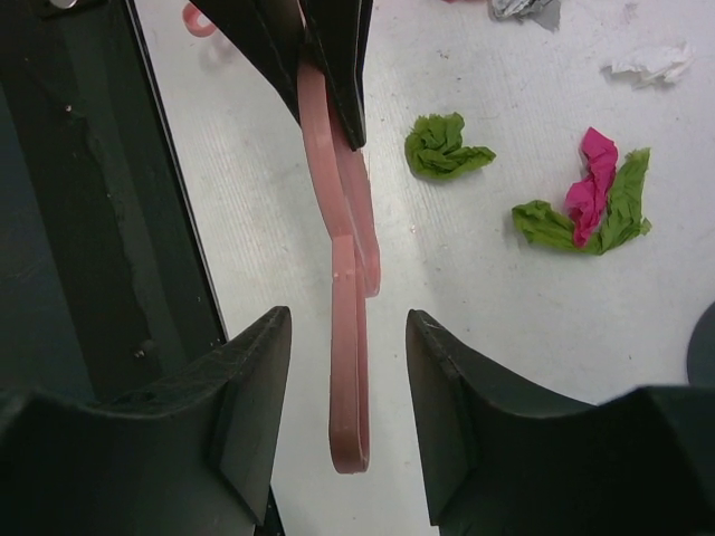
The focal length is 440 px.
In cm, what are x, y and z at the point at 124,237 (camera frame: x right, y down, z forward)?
(-22.0, -2.8, 41.6)

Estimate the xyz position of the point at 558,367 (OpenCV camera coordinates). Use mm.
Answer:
(187, 93, 402)

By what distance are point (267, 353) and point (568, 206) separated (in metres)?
0.336

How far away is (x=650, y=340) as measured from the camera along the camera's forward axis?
0.399 m

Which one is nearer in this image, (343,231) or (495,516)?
(495,516)

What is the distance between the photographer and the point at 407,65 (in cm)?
40.5

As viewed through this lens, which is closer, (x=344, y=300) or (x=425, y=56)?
(x=344, y=300)

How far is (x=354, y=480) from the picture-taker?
41.1 cm

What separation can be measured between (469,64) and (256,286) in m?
0.286

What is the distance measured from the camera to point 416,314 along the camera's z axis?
14.2 cm

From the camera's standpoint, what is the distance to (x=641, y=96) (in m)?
0.397

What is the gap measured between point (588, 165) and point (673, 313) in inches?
6.15

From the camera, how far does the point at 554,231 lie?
0.388m

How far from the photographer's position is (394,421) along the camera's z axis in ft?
1.340

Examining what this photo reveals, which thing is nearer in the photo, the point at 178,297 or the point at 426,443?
the point at 426,443

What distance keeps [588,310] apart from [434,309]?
141 mm

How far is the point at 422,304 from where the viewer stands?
0.407 metres
